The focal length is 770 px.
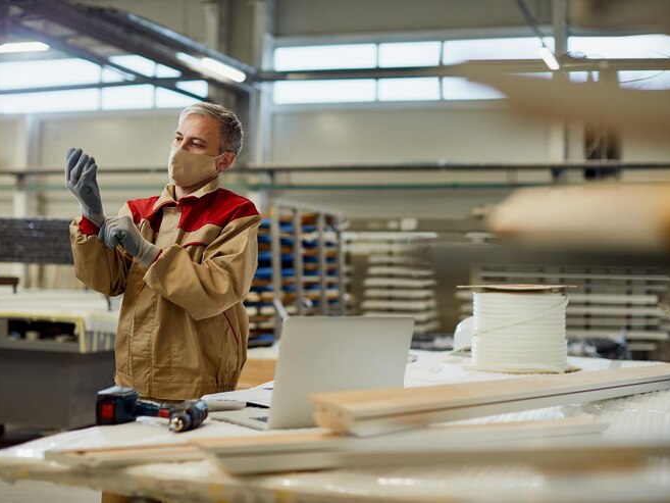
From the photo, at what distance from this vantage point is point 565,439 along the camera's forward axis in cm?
151

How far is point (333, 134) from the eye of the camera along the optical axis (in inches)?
495

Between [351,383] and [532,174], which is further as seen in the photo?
[532,174]

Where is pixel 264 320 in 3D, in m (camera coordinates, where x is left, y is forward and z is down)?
(0.66, 7.21, 0.65)

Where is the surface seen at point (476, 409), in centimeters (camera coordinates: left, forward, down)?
(-30, 165, 34)

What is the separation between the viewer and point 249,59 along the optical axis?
1252 centimetres

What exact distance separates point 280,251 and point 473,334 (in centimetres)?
531

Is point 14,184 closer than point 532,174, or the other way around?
point 532,174

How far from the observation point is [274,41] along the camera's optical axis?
12886 millimetres

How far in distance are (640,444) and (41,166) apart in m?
14.8

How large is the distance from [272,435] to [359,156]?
36.6 ft

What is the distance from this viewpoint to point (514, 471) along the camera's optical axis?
4.41ft

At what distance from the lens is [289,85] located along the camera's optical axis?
1288 cm

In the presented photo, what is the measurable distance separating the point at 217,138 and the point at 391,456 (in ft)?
4.52

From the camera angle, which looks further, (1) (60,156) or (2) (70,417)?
(1) (60,156)

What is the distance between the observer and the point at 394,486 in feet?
4.19

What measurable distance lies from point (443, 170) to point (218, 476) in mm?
10511

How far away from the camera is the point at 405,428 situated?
149 centimetres

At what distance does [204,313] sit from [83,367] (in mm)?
3548

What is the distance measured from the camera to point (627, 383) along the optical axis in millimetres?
2260

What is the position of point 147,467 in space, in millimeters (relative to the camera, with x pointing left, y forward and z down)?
(344, 1407, 396)

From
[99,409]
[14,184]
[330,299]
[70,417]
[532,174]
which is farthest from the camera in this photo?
[14,184]

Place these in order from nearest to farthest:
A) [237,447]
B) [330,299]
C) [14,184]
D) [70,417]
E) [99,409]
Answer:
[237,447] < [99,409] < [70,417] < [330,299] < [14,184]
